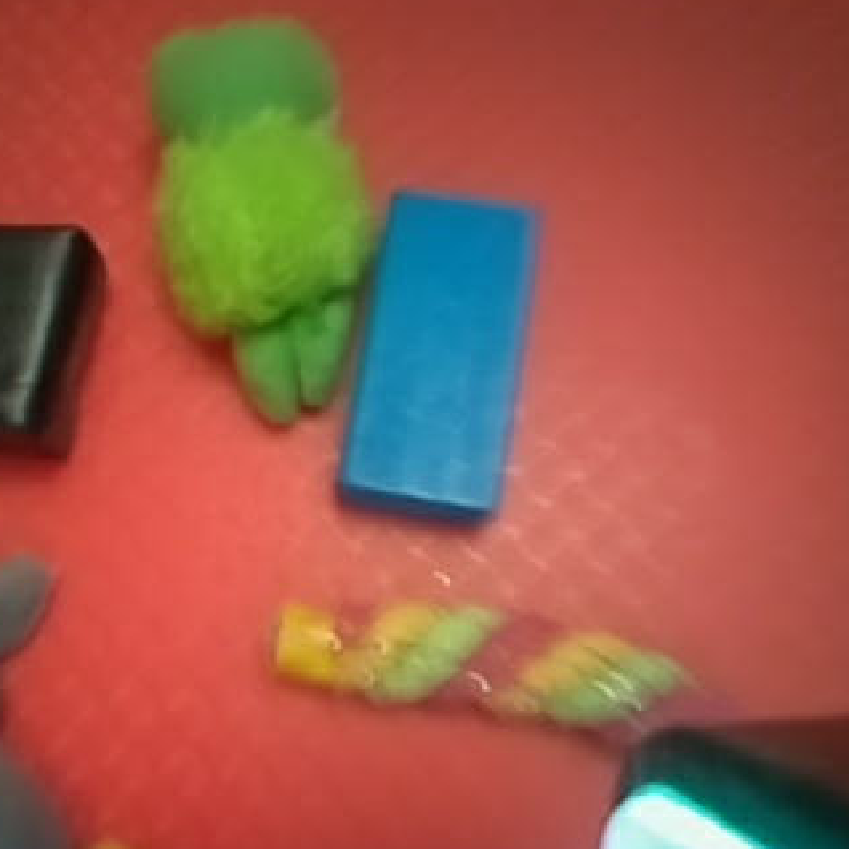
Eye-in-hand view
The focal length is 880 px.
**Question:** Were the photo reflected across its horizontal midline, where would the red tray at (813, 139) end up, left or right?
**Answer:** Right

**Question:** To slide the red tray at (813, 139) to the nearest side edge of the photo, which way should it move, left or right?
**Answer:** Right

